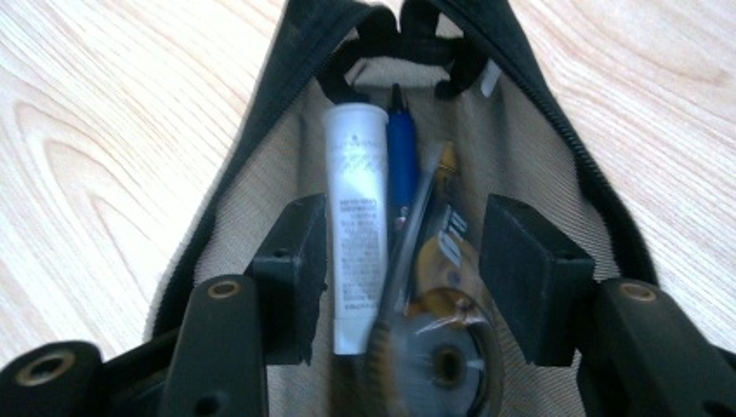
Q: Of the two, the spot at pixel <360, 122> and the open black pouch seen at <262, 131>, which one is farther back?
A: The spot at pixel <360, 122>.
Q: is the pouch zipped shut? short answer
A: No, it's open
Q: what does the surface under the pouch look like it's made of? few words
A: light wood or wood-grain laminate
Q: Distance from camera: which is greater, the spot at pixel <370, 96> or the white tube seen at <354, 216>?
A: The spot at pixel <370, 96>.
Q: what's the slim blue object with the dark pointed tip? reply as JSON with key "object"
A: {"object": "pen"}
